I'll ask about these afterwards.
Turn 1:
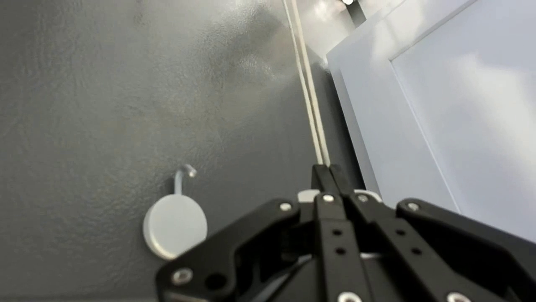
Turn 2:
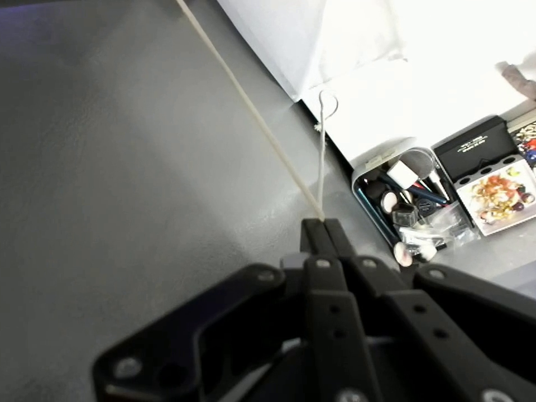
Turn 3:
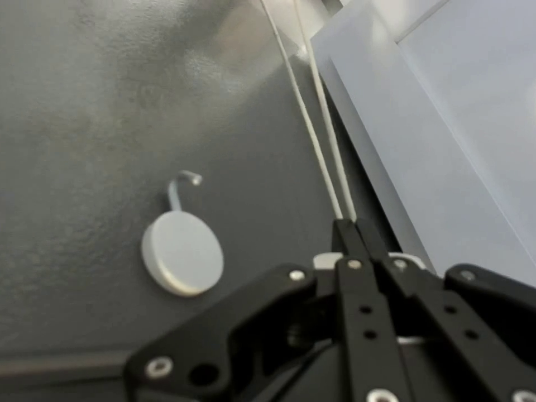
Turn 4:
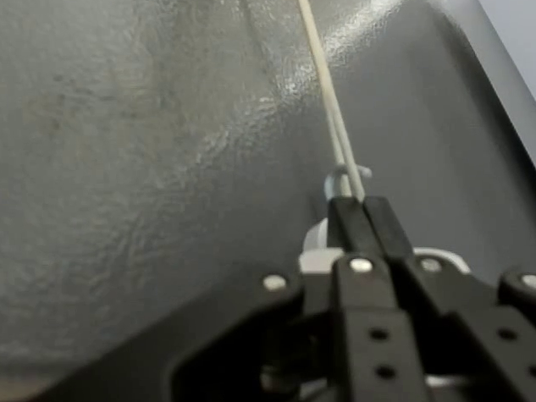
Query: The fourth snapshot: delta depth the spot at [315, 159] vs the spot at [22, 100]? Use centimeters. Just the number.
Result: 7.3
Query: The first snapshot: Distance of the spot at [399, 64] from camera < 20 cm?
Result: no
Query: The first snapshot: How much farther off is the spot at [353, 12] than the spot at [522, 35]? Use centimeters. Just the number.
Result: 60.2
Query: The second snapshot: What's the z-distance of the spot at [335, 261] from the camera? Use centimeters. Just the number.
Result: 13.4
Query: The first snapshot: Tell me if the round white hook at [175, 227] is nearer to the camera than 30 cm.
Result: yes
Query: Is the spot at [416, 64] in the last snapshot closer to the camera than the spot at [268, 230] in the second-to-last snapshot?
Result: no
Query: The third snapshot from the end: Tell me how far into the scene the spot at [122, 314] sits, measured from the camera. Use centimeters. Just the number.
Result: 20.9
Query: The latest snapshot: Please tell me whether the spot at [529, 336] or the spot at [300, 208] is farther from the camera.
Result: spot at [300, 208]
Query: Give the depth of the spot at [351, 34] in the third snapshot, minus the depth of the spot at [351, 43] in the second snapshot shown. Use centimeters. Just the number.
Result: -29.7
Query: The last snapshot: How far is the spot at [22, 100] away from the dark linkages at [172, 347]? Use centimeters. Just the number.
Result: 7.7
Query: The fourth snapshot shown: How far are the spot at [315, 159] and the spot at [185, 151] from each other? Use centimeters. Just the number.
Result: 5.9
